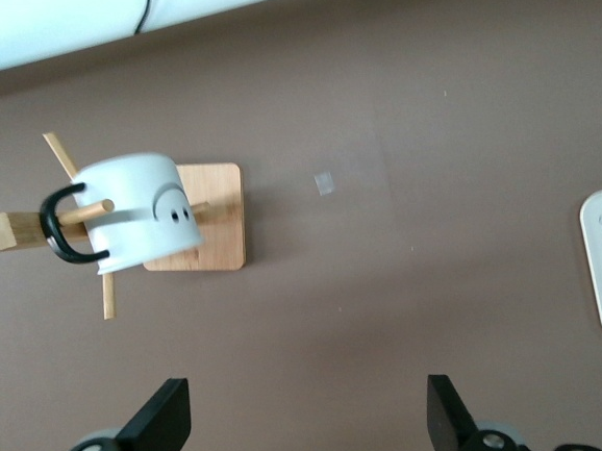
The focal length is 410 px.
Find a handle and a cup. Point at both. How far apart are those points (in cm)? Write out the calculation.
Handle: at (52, 229), depth ≈ 29.8 cm
Cup: at (151, 224), depth ≈ 32.8 cm
Gap across the image ≈ 6.1 cm
Depth gap = 32.8 - 29.8 = 3.0 cm
Total distance = √(gap across the image² + depth gap²) = √(6.1² + 3.0²) = 6.8 cm
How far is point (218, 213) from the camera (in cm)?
61.0
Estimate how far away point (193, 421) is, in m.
0.646
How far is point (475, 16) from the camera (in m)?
0.571
